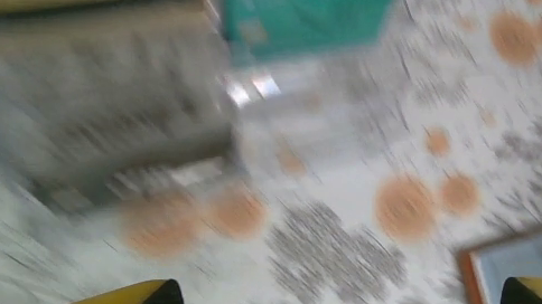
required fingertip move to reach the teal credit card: left: 3 cm, up: 4 cm and forward: 14 cm
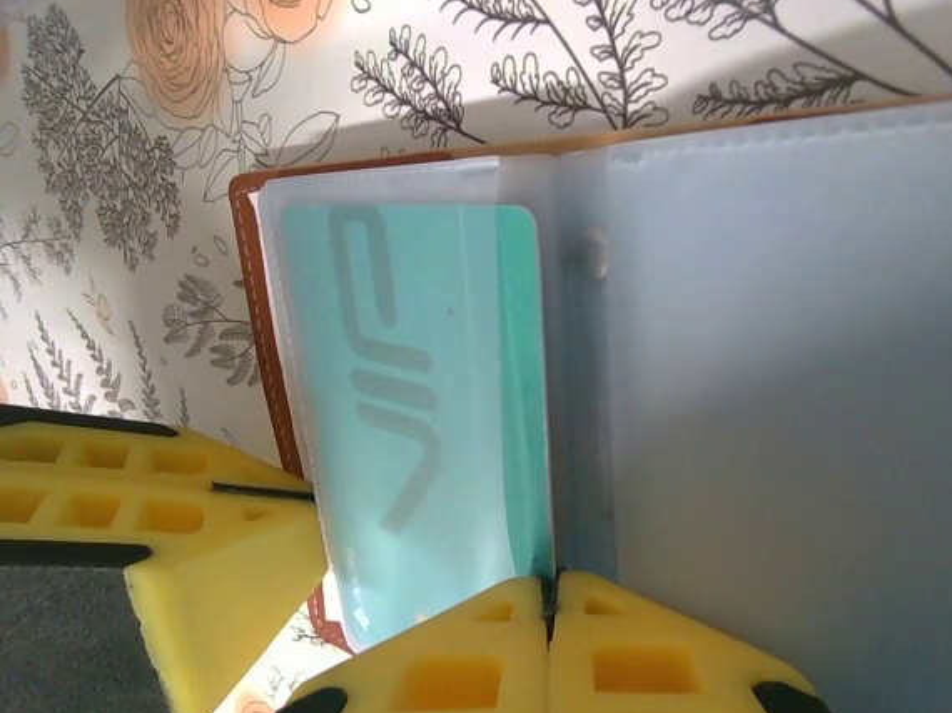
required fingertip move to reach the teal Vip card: left: 2 cm, up: 4 cm and forward: 2 cm
